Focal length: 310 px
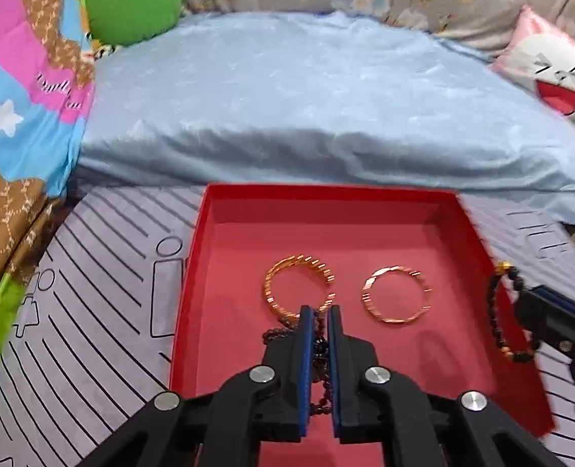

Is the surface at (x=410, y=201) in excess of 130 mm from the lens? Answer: Yes
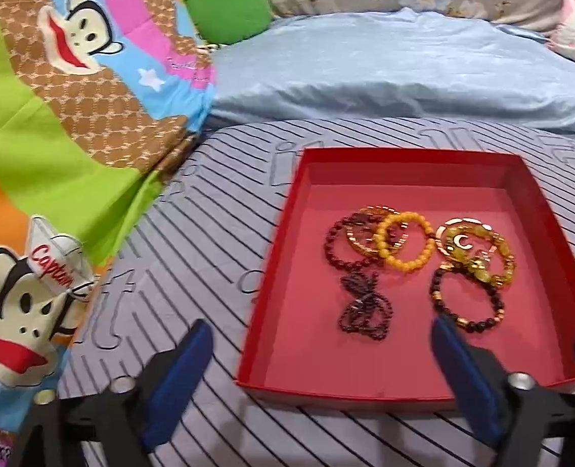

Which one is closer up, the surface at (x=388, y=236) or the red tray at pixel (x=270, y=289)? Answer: The red tray at pixel (x=270, y=289)
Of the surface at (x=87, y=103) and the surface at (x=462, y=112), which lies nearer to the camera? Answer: The surface at (x=87, y=103)
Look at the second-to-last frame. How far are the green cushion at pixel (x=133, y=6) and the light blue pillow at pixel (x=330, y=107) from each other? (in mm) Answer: 747 mm
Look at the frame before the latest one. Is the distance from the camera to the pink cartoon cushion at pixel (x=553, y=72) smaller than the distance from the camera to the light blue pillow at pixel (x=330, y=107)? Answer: No
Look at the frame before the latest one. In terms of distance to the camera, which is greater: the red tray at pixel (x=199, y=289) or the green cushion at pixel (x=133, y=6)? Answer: The green cushion
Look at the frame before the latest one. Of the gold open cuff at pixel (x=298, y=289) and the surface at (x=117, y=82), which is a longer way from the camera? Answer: The surface at (x=117, y=82)
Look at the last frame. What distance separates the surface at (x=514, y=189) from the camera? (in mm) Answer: 269 mm
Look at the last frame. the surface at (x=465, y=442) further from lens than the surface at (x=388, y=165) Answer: No
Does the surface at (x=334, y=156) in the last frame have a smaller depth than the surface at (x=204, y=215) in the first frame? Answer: No
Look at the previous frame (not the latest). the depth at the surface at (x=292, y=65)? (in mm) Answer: 534 mm
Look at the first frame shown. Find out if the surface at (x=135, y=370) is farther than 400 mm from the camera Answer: No
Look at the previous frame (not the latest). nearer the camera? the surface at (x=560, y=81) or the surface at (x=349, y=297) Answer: The surface at (x=349, y=297)
